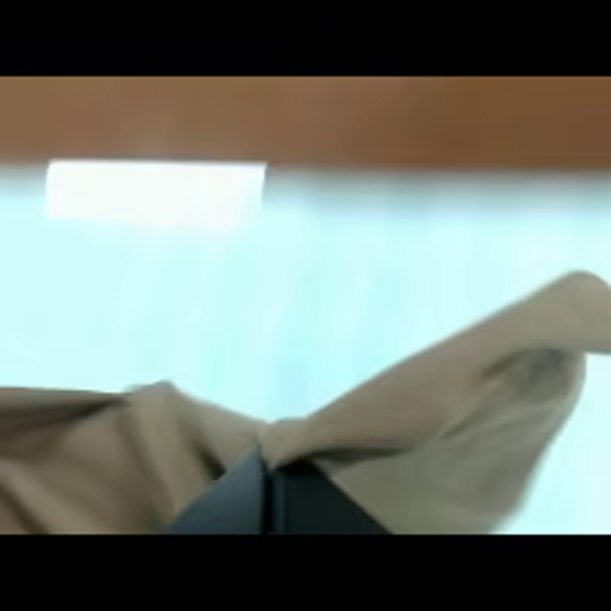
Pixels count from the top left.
the spot at (451, 121) distance from viewpoint: 0.608 meters
depth to the spot at (435, 96): 0.609 meters
estimated depth of the spot at (175, 304): 0.670 meters
Euclidean the spot at (522, 279)–the spot at (358, 186): 0.192 meters
